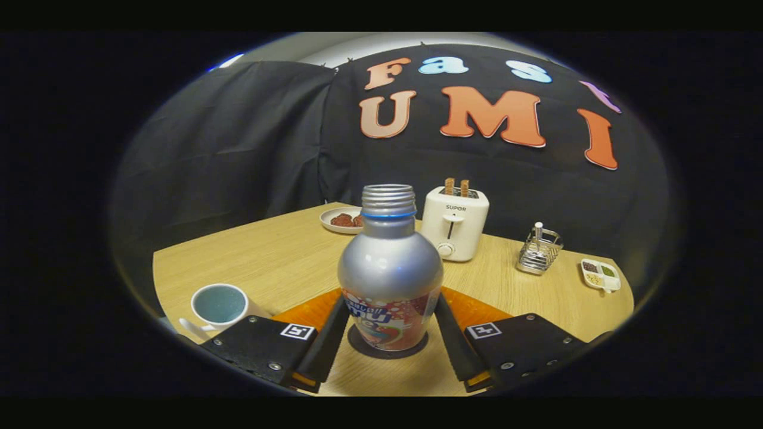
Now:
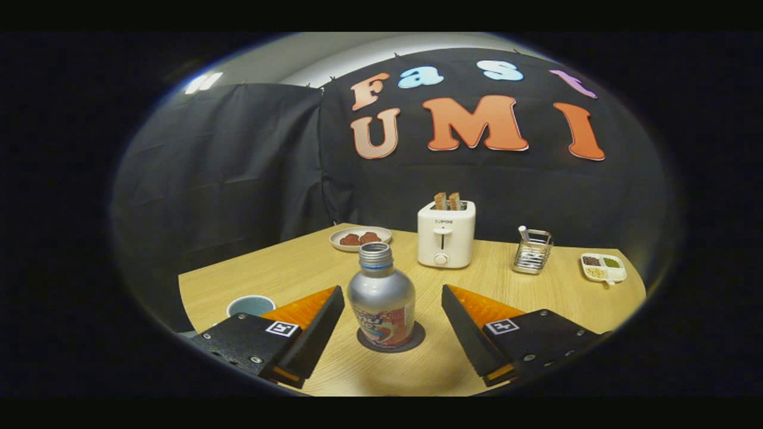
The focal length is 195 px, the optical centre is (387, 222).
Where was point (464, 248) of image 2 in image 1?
[472, 240]
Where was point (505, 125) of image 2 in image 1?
[525, 120]
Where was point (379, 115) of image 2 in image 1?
[392, 96]
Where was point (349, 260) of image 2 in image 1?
[339, 242]
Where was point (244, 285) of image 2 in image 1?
[219, 267]
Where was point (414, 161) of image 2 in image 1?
[422, 144]
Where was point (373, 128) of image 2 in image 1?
[383, 108]
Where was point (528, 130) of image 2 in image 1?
[547, 128]
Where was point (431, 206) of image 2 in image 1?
[440, 190]
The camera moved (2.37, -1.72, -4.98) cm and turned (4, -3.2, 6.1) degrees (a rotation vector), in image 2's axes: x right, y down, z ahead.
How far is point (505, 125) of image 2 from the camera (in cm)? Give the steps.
Match in image 1: (525, 120)
Lens distortion: too large to triangulate
Depth by eye ≈ 44.2 cm
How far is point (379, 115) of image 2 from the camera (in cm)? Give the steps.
Match in image 1: (392, 96)
Lens distortion: too large to triangulate
Depth by eye ≈ 65.5 cm
